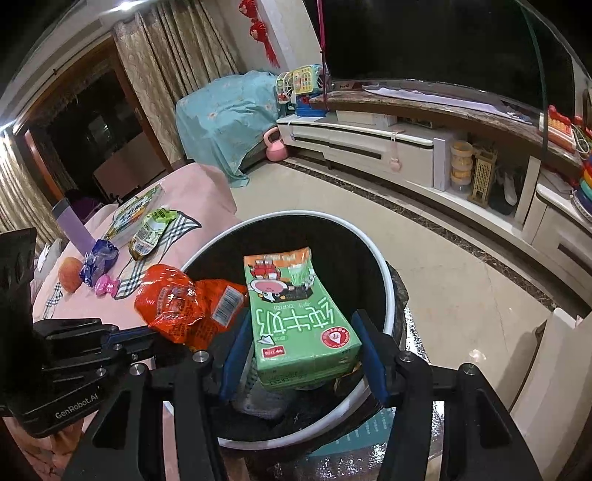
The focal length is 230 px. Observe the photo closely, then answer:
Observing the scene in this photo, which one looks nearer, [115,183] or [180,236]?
[180,236]

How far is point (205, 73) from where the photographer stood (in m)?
1.687

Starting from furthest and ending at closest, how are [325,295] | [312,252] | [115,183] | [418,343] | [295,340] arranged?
[115,183]
[418,343]
[312,252]
[325,295]
[295,340]

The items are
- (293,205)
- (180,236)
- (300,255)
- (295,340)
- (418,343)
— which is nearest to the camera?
(295,340)

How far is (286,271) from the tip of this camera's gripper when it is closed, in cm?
2.9

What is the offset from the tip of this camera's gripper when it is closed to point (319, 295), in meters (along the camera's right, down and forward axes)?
(0.009, -0.014, -0.007)

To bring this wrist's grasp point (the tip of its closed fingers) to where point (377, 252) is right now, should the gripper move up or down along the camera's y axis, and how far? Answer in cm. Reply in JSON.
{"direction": "up", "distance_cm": 3.7}

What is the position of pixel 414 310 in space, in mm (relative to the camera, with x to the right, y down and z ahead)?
(343, 169, 608)

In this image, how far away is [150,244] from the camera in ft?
1.004

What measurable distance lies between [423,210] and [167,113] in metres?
2.415

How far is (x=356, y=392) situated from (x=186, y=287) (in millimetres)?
127

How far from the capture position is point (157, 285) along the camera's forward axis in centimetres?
13.6

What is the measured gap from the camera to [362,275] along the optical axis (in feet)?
0.618

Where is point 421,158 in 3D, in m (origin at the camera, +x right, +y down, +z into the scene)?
(0.461, -0.363, 0.726)

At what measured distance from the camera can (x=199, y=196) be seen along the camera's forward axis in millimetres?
411

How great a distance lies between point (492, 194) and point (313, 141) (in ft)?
3.304

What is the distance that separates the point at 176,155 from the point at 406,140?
2.244 metres

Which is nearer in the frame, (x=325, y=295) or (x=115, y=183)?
(x=325, y=295)

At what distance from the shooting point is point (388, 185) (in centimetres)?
100.7

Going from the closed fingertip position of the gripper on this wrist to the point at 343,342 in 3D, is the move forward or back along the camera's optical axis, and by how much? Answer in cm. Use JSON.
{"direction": "back", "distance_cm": 3.2}

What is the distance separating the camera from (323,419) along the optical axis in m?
0.089

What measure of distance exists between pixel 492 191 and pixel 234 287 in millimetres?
936

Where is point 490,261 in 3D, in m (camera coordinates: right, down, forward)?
(0.673, 0.028, 0.598)

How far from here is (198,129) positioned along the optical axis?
4.797 feet

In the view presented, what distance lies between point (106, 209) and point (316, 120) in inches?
78.08

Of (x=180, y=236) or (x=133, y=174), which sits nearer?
(x=180, y=236)

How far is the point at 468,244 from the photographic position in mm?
677
